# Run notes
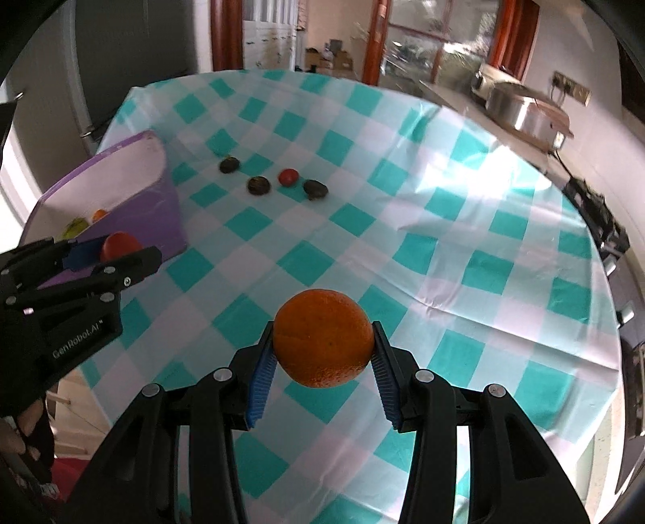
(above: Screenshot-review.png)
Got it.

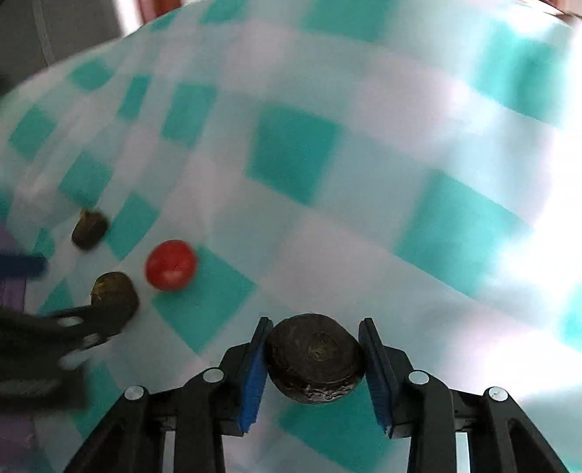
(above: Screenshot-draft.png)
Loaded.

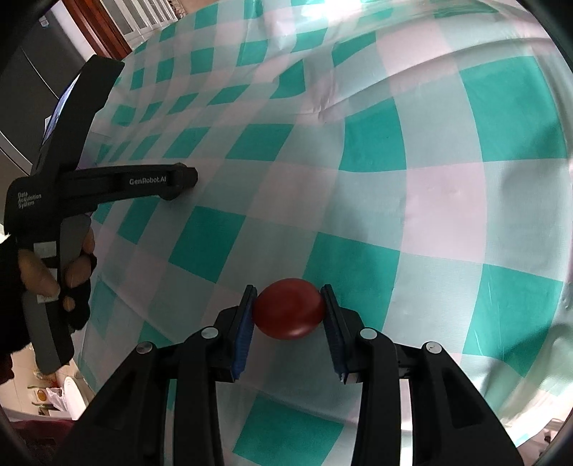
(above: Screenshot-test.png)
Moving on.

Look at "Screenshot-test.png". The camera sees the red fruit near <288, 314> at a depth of 0.09 metres.
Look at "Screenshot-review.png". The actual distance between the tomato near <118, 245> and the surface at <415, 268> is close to 0.34 metres.
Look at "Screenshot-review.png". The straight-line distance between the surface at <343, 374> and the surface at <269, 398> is 0.17 metres.
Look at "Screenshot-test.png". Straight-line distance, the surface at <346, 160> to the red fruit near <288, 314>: 0.13 metres.
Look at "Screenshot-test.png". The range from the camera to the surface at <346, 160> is 0.17 metres.
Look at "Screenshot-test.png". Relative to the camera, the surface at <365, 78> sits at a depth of 0.14 metres.
